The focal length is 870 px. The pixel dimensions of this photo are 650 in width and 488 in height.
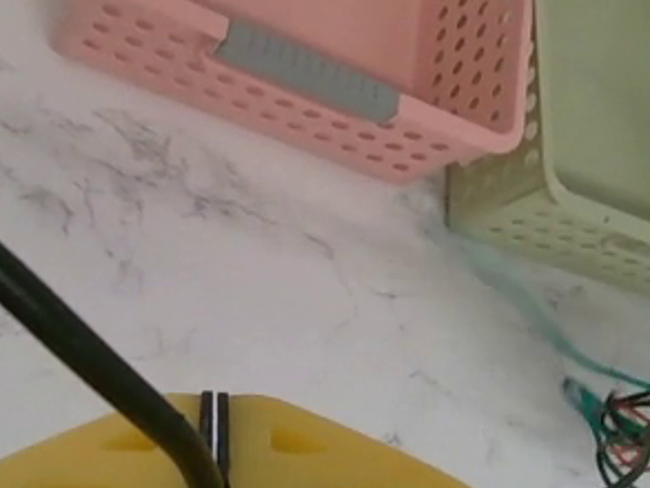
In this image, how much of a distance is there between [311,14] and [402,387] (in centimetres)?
19.8

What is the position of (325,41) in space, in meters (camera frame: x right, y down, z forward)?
(0.000, -0.108, 0.458)

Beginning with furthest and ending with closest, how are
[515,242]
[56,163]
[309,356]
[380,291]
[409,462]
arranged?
[515,242] → [380,291] → [309,356] → [56,163] → [409,462]

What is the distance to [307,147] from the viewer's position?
0.429 m

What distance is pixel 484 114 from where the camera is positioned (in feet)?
1.360

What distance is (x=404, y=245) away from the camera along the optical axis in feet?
1.476

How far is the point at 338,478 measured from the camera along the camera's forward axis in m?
0.076

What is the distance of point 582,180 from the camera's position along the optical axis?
1.717ft

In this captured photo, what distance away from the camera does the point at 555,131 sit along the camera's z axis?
0.526 m

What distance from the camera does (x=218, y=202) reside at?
15.85 inches

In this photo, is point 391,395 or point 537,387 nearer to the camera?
point 391,395

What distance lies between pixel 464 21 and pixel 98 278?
239 mm

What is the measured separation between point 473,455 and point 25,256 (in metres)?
0.231

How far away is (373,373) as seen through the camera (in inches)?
16.48

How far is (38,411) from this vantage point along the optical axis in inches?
13.20

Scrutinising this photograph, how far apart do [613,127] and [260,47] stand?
0.965 feet

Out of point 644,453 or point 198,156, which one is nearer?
point 198,156

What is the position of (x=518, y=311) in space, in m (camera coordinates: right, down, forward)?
(0.099, 0.034, 0.474)

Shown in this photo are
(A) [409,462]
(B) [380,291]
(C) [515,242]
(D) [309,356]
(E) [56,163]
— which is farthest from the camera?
(C) [515,242]

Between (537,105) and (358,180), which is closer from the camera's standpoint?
(537,105)

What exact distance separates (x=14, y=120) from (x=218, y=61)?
0.313ft

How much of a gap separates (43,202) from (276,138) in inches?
4.75

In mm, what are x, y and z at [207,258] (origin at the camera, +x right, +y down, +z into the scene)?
(-54, 6, 392)
